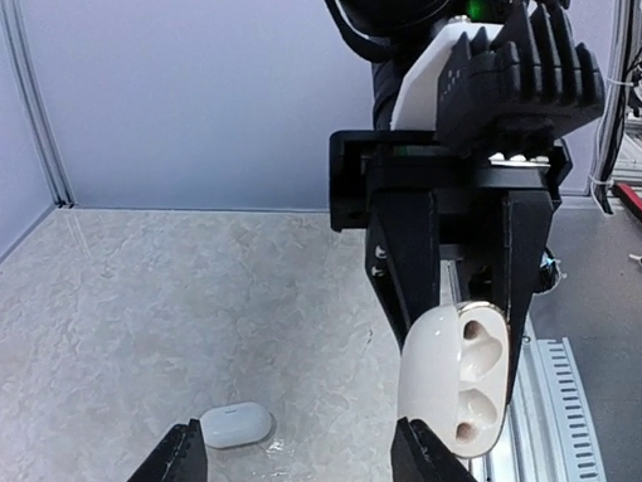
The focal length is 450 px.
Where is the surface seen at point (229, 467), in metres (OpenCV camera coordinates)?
(-0.077, 0.200, 0.352)

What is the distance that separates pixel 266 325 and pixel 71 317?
0.263m

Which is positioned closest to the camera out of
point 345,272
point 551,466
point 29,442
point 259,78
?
point 551,466

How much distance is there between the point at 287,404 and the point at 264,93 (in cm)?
46.7

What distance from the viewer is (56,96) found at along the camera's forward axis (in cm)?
70.0

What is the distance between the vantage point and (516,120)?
0.101m

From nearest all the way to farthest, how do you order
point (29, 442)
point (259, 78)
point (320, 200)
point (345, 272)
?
1. point (29, 442)
2. point (345, 272)
3. point (259, 78)
4. point (320, 200)

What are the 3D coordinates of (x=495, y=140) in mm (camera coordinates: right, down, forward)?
(50, -28, 118)

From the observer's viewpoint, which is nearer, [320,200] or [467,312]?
[467,312]

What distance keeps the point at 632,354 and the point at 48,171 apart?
1.010 meters

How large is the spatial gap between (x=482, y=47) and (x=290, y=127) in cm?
62.4

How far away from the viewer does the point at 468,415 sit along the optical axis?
125 mm

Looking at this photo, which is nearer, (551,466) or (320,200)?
(551,466)

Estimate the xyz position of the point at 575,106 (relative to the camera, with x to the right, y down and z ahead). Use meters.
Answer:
(0.057, -0.029, 0.085)

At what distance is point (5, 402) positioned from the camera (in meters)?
0.394

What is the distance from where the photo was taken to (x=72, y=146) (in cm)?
75.9

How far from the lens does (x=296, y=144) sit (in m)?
0.709

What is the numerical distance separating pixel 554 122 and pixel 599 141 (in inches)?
26.52

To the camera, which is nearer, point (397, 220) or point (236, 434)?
point (397, 220)

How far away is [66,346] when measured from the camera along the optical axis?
1.536 feet

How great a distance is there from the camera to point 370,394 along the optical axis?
41.3cm

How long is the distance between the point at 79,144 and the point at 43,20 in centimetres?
25.1

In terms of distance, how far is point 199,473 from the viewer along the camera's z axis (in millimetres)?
94
